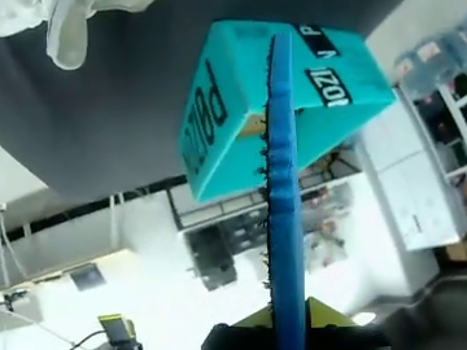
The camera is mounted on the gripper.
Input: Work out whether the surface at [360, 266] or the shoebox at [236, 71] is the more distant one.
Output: The surface at [360, 266].
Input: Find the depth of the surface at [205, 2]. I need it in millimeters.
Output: 298 mm.
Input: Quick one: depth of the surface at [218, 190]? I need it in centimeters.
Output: 67.9 cm.
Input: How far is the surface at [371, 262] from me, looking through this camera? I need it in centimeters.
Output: 338.9 cm.
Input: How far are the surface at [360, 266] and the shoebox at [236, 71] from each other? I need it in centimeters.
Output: 390.4 cm.
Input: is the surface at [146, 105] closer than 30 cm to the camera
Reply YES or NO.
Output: NO.
